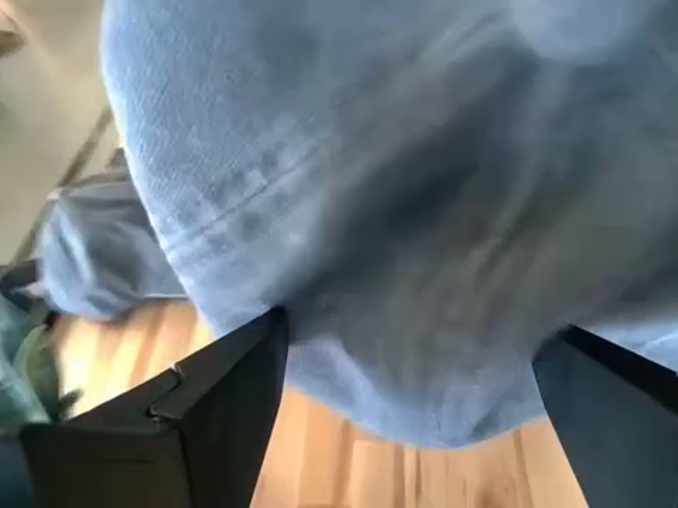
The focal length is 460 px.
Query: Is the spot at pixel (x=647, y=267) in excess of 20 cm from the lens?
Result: no
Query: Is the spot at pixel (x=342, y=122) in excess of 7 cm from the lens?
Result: yes
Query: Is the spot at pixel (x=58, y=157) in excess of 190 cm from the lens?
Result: yes
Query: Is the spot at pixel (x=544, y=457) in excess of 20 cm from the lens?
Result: yes
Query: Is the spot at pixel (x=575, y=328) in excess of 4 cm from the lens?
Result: yes
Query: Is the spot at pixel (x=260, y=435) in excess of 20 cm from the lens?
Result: no
